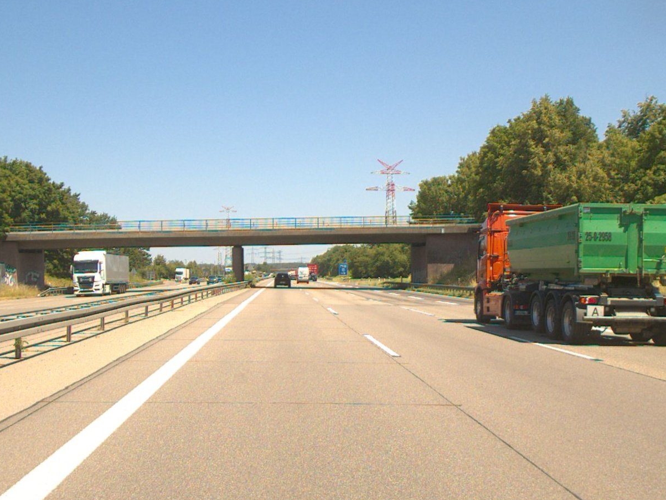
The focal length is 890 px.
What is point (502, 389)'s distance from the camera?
12.3 m

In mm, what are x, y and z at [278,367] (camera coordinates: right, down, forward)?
(-901, 1840, 14626)

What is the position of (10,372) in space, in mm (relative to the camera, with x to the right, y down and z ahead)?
(-5034, 1821, 13762)

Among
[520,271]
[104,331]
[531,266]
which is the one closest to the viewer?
[104,331]

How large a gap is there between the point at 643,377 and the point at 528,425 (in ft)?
17.5

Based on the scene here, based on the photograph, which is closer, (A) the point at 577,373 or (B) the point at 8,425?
(B) the point at 8,425

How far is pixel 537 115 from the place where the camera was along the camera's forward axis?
77.8m

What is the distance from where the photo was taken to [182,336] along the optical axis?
21.4 meters

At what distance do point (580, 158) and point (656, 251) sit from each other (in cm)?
6067

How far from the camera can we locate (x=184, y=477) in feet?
22.0

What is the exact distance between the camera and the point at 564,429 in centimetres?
905

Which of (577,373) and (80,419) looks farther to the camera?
(577,373)

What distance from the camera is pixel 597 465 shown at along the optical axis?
24.2ft

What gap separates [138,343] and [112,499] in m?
13.4

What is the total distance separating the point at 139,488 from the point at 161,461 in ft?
3.25

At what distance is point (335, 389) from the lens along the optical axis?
39.1 feet

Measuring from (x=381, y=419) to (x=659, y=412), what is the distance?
3304 mm

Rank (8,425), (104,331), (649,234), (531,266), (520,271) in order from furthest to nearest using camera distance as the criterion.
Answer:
(520,271) > (531,266) > (104,331) > (649,234) > (8,425)

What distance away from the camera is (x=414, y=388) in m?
12.3

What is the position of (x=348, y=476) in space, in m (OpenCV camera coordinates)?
(0.12, 1.65, 6.79)

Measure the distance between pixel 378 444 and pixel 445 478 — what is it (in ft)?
4.36

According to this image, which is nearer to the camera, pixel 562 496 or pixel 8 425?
pixel 562 496

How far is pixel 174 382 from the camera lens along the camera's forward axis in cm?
1254
